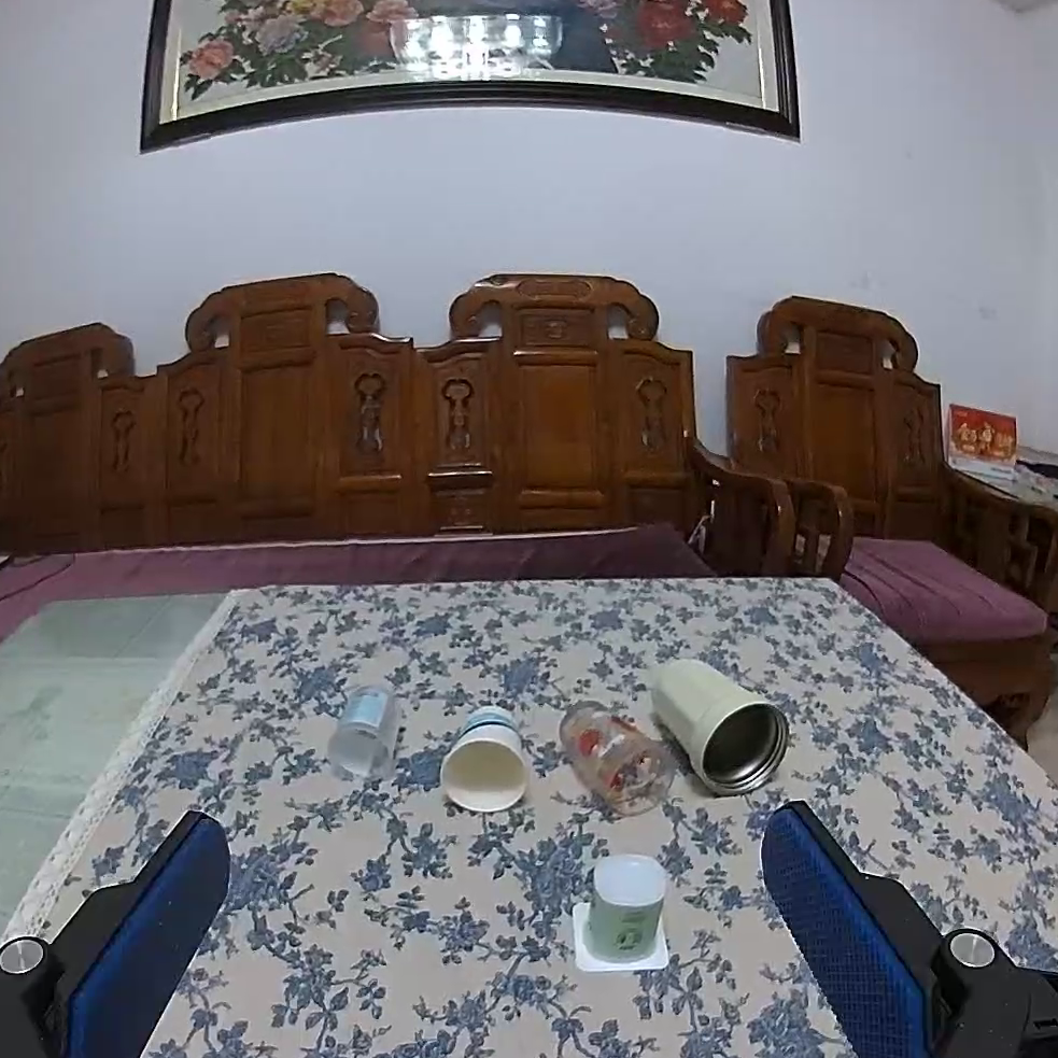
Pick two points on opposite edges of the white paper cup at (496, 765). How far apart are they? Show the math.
Actual size ≈ 6.9 cm
Opposite edges: (455, 742), (527, 784)
Size in pixels = √((527 − 455)² + (784 − 742)²) = 83 px
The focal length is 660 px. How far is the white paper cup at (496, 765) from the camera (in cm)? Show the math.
Distance from the camera = focal length × actual size / size in pixels = 660 × 6.9 / 83 = 54.9 cm
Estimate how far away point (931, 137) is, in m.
1.276
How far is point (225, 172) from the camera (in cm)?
136.0
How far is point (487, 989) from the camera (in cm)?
38.0
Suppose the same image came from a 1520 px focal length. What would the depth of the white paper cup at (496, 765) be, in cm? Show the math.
Distance from the camera = focal length × actual size / size in pixels = 1520 × 6.9 / 83 = 126.4 cm
